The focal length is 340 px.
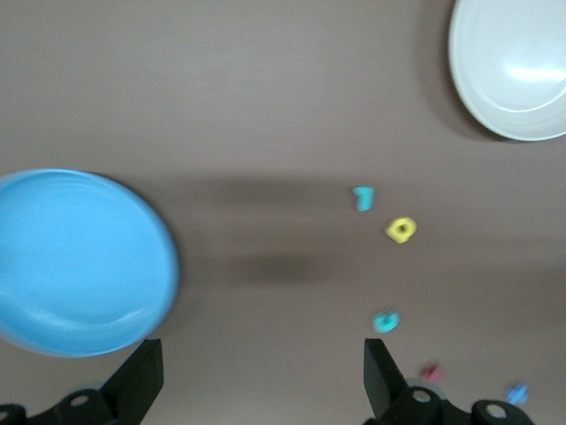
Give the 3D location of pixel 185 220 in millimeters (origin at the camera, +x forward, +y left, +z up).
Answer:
(362, 106, -4)

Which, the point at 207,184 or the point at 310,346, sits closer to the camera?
the point at 207,184

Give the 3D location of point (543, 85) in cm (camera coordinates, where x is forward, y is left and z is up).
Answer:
(35.4, -26.8, 13.6)

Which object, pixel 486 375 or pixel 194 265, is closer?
pixel 194 265

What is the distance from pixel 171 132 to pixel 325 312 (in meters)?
0.265

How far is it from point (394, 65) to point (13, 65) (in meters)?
0.359

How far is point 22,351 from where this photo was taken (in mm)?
384

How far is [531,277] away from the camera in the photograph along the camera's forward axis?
0.423 meters

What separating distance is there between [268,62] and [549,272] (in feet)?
1.378

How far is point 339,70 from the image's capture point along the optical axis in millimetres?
339

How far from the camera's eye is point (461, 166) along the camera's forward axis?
0.377 m

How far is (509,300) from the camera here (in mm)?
429

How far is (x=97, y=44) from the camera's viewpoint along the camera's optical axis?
0.312 metres

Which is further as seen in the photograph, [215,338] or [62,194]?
[215,338]

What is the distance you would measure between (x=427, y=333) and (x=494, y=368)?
0.119 metres

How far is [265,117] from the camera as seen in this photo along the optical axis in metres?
0.343

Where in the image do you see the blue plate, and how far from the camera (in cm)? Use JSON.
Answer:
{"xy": [75, 260], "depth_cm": 35.4}

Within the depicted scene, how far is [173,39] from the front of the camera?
1.041 ft
